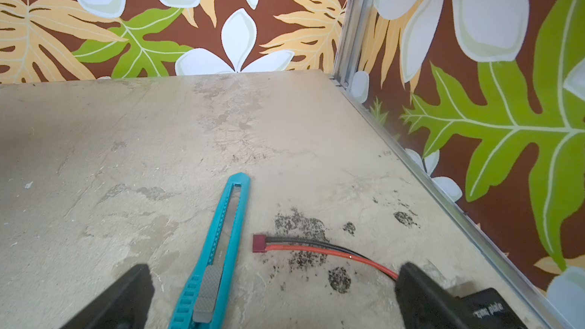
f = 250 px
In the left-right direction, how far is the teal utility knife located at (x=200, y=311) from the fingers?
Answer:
Left: 0.049 m.
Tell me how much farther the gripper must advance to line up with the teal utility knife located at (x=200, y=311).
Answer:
0.038 m.
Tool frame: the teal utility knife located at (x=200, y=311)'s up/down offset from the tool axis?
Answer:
Down: 0.084 m.
